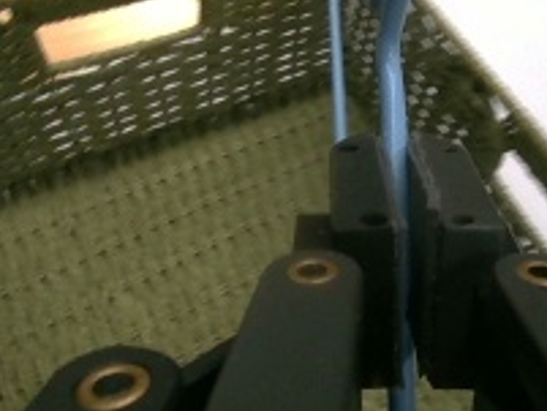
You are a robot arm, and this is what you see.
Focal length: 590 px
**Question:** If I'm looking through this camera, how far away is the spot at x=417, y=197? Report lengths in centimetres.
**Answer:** 9.9 centimetres.

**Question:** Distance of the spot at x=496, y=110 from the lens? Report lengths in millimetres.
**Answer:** 259 millimetres.

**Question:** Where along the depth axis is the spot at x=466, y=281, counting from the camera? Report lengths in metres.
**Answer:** 0.085 metres.

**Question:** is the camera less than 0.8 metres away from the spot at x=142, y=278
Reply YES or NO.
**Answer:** YES.

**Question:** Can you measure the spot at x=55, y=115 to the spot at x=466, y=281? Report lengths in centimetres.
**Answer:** 28.8 centimetres.

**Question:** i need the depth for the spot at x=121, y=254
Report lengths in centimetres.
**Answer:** 32.8 centimetres.

